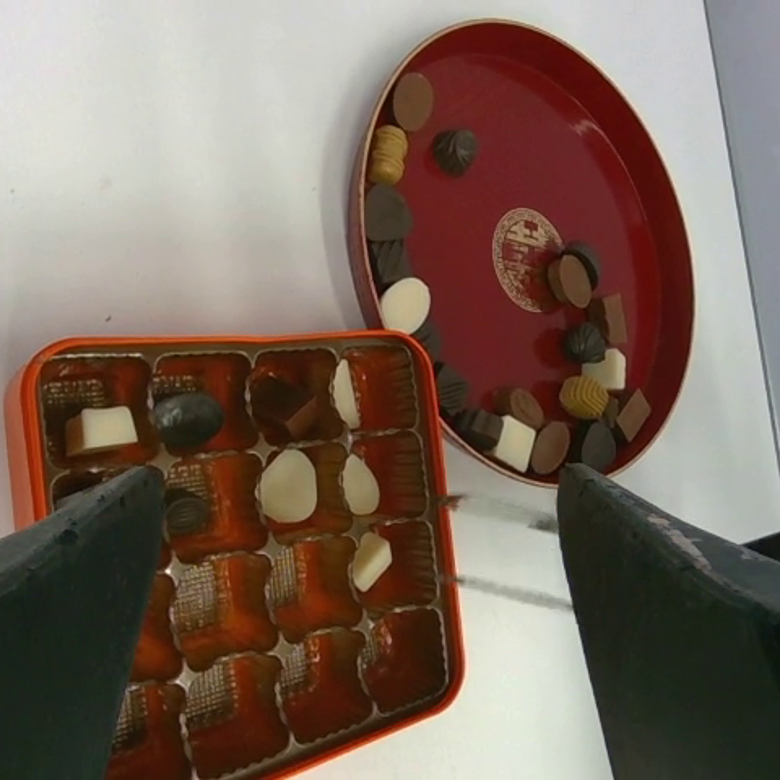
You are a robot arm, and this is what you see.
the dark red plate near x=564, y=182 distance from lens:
496 millimeters
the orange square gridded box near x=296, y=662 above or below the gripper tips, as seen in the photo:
below
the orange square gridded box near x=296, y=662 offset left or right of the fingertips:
left: 30 millimeters
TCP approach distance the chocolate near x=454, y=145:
302 millimeters
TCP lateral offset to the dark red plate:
right: 144 millimeters
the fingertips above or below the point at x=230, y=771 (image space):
above
